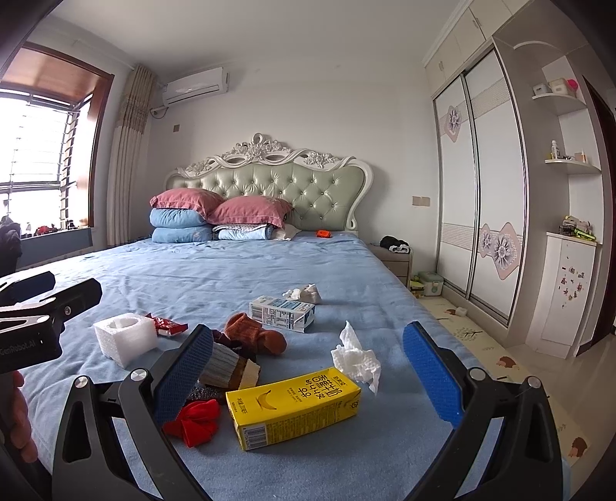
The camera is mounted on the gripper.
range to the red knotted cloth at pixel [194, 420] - 6.3 inches
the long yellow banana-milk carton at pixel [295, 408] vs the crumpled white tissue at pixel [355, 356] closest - the long yellow banana-milk carton
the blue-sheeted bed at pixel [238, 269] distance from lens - 32.6 inches
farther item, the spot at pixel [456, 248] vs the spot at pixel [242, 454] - the spot at pixel [456, 248]
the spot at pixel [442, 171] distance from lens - 76.8 inches
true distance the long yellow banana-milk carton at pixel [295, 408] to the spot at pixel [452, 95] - 96.2 inches
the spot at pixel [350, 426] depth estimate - 7.3 inches
